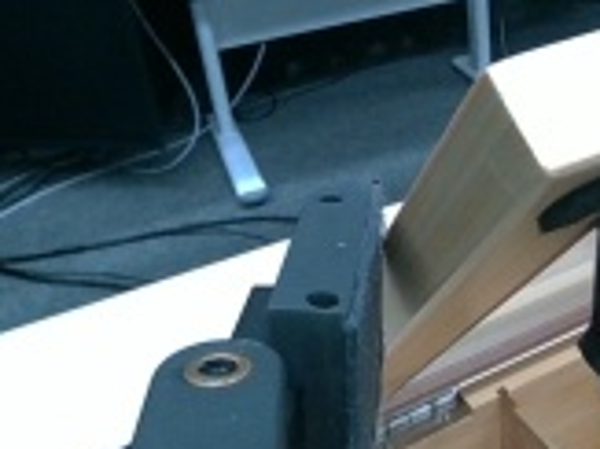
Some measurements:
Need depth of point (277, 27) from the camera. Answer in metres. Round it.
approximately 2.10 m

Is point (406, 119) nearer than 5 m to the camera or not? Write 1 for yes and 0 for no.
1

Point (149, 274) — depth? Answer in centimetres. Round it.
approximately 168 cm

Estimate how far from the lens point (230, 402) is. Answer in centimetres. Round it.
approximately 7 cm

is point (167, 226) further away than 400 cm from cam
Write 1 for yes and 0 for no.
0

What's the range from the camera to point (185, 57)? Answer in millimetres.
approximately 2127 mm

